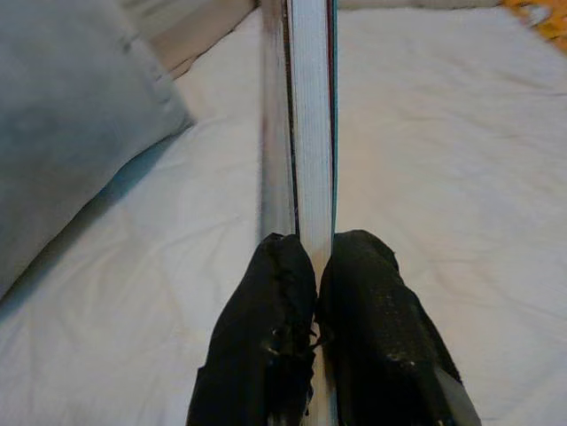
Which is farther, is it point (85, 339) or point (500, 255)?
point (500, 255)

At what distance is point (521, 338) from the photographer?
29.1 centimetres

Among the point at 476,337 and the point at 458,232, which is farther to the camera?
the point at 458,232

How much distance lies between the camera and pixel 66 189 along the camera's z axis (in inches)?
12.73

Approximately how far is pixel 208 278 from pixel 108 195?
0.177m

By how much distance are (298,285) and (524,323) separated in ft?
1.023

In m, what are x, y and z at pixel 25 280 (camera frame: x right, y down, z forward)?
(-0.238, 0.065, 0.331)

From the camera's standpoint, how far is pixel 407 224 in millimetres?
382

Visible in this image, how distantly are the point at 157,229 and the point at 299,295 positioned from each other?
334mm

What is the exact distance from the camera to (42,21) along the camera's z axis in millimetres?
313

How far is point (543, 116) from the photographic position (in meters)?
0.538

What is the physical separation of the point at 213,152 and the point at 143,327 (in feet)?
0.836

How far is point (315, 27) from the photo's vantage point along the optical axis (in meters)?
0.081

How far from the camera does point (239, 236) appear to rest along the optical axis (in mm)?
369

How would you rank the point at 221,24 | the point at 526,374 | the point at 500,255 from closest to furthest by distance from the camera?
the point at 526,374
the point at 500,255
the point at 221,24

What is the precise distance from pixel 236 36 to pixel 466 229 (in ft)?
2.327

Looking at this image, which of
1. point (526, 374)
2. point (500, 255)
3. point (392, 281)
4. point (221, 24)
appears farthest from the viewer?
point (221, 24)

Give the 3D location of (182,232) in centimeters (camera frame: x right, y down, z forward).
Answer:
(-10.4, 2.4, 37.3)

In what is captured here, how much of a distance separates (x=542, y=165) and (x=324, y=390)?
1.651 feet

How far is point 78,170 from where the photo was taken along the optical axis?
330mm

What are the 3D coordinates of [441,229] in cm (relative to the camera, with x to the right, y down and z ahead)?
(16.6, 2.1, 37.7)

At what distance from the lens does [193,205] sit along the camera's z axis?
0.403 meters
